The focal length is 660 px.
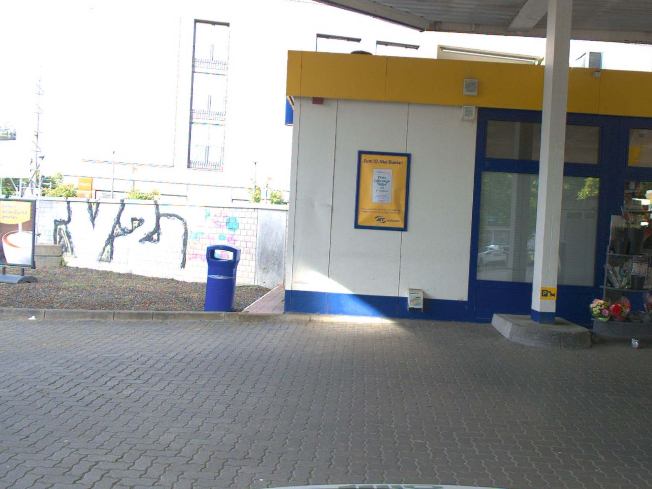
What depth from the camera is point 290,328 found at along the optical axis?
8.77 m

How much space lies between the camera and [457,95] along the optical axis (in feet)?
29.8

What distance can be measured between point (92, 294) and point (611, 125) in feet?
28.2

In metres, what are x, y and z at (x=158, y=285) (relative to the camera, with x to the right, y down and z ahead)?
(-3.58, 0.83, 14.31)

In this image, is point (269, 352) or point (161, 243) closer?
point (269, 352)

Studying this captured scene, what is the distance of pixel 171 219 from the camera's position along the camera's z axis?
1594 cm

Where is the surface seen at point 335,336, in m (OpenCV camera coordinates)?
(0.12, 1.09, 8.17)

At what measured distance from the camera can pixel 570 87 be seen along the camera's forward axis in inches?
344

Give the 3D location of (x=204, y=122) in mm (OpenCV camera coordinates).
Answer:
(-7294, -7000, 39820)

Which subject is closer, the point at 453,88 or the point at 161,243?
the point at 453,88

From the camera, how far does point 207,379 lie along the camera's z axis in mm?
6269

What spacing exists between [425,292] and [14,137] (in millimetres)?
13985

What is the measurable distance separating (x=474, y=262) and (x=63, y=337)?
547cm

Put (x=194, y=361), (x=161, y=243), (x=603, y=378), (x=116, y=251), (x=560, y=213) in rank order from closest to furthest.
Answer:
(x=603, y=378)
(x=194, y=361)
(x=560, y=213)
(x=161, y=243)
(x=116, y=251)

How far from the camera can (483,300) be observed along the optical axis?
922 centimetres

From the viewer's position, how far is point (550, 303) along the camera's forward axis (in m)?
8.25

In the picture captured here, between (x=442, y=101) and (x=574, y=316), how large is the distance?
3.43 meters

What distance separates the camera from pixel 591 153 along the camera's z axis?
917 centimetres

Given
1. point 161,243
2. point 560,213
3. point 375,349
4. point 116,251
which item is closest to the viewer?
point 375,349

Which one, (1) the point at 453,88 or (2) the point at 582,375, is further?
(1) the point at 453,88

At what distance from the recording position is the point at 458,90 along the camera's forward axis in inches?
356

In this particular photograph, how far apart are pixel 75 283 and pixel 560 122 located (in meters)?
9.41

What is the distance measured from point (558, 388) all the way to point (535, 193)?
367 cm
